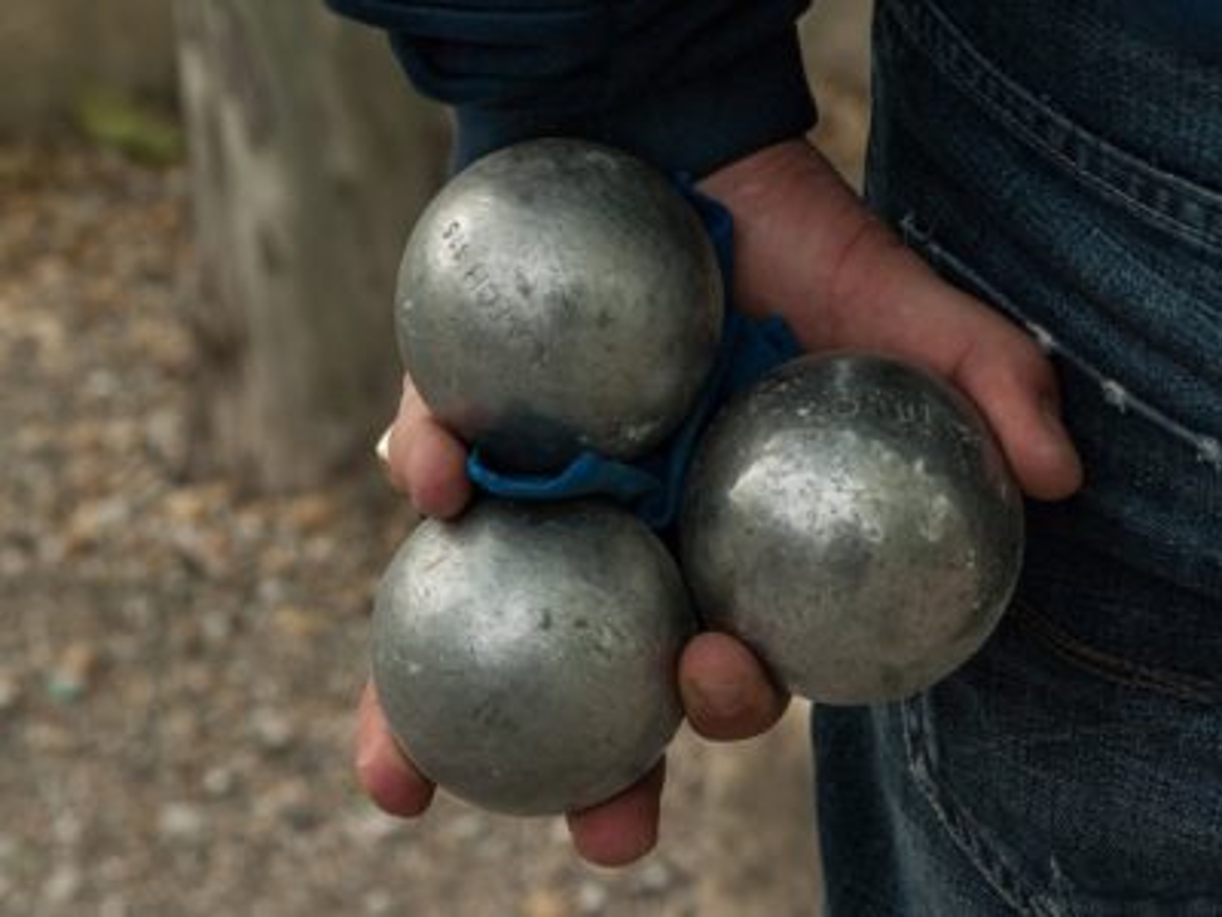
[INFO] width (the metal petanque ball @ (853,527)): 0.07 m
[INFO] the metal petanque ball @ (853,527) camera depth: 0.79 m
